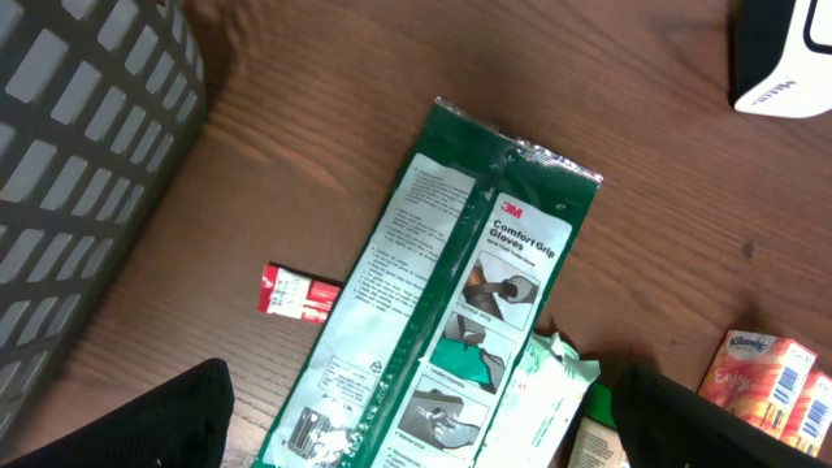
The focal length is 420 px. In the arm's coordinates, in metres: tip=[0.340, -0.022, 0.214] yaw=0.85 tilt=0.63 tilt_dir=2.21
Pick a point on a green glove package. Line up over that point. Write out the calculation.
Green glove package: pixel (391, 404)
Spot straight below the gripper: (373, 327)
Offset right in the picture ≈ 0.013 m
Offset up in the picture ≈ -0.051 m
Picture right, in the arm's axes = (cos(yaw), sin(yaw)) = (cos(0.85), sin(0.85)) = (0.660, 0.751)
Picture up, in the arm's axes = (-sin(yaw), cos(yaw)) = (-0.751, 0.660)
Move = offset right × picture right + offset up × picture up = 0.013 × (0.660, 0.751) + (-0.051) × (-0.751, 0.660) = (0.047, -0.024) m
Target = tip + move = (0.340, -0.022) + (0.047, -0.024) = (0.387, -0.046) m
Distance to move = √(0.047² + (-0.024)²) = 0.053 m
Lined up to begin with (within 0.02 m)? 0.053 ≥ 0.02, so no
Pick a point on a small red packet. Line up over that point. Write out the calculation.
Small red packet: pixel (299, 294)
Spot straight below the gripper: (373, 327)
Offset right in the picture ≈ -0.052 m
Offset up in the picture ≈ 0.022 m
Picture right, in the arm's axes = (cos(yaw), sin(yaw)) = (cos(0.85), sin(0.85)) = (0.660, 0.751)
Picture up, in the arm's axes = (-sin(yaw), cos(yaw)) = (-0.751, 0.660)
Move = offset right × picture right + offset up × picture up = -0.052 × (0.660, 0.751) + 0.022 × (-0.751, 0.660) = (-0.051, -0.025) m
Target = tip + move = (0.340, -0.022) + (-0.051, -0.025) = (0.289, -0.047) m
Distance to move = √((-0.051)² + (-0.025)²) = 0.057 m
Lined up to begin with (within 0.02 m)? 0.057 ≥ 0.02, so no
